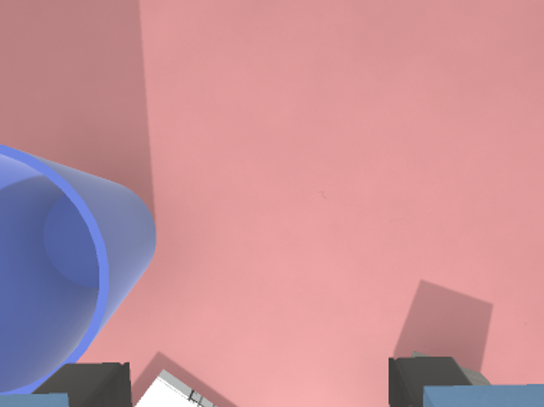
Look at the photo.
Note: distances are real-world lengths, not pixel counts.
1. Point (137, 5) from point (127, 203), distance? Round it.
roughly 4 in
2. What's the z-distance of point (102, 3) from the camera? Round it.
roughly 11 in
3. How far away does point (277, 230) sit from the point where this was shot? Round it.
roughly 11 in
